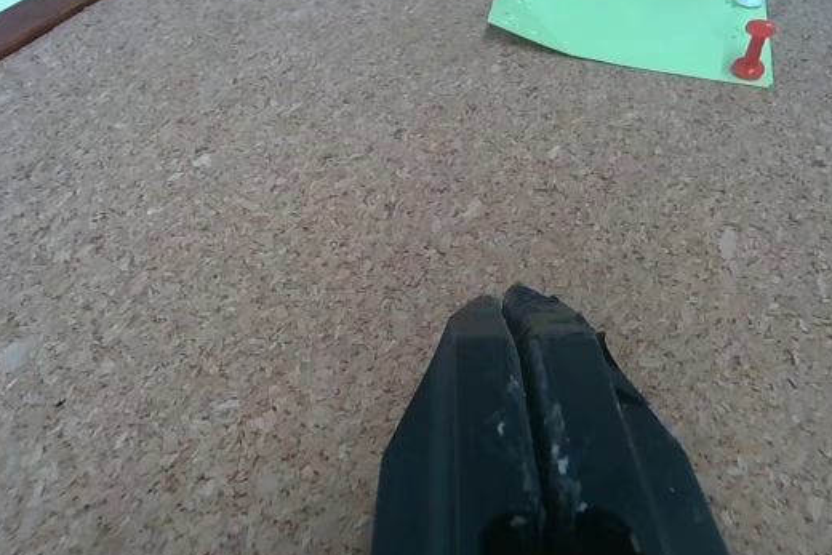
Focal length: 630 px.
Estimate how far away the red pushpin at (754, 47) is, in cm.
14.2
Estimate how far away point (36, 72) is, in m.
0.165
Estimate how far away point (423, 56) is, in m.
0.167
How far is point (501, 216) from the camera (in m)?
0.126
